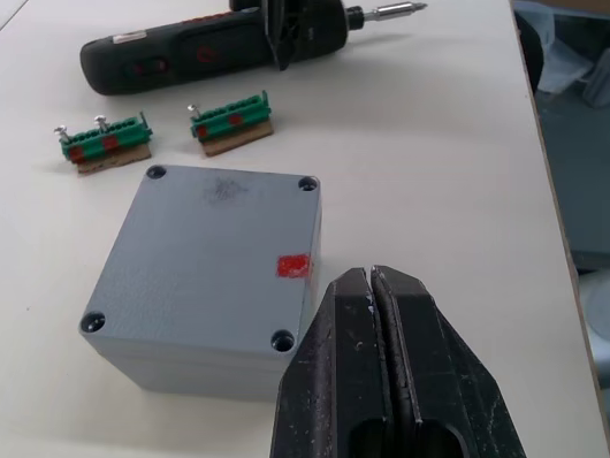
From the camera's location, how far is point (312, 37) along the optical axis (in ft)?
0.973

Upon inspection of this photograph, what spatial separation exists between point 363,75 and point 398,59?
0.033 meters

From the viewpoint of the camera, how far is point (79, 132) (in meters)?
0.288

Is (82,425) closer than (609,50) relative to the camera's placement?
Yes

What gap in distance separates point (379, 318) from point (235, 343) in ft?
0.252

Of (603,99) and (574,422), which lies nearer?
(574,422)

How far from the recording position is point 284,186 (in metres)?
0.181

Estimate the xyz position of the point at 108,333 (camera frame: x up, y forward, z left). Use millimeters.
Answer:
(-33, 144, 62)

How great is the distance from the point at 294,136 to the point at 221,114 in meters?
0.044

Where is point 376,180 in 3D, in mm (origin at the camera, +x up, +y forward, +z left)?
(28, 257, -41)

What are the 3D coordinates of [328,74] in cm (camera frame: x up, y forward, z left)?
(10.6, 31.4, -1.7)

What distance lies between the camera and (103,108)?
301 millimetres

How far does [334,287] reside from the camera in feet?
0.267

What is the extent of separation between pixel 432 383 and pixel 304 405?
1.8 cm

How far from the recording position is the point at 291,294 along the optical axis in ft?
0.498

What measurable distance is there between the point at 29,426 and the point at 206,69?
0.226m

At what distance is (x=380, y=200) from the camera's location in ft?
0.812

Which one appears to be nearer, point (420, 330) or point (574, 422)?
point (420, 330)

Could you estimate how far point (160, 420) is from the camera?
0.595 feet

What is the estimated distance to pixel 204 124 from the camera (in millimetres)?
264

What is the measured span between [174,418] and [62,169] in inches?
6.53

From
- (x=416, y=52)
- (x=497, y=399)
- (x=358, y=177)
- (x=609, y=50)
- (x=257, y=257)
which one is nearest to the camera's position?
(x=497, y=399)

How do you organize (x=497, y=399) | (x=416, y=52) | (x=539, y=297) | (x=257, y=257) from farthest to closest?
(x=416, y=52) > (x=539, y=297) > (x=257, y=257) > (x=497, y=399)
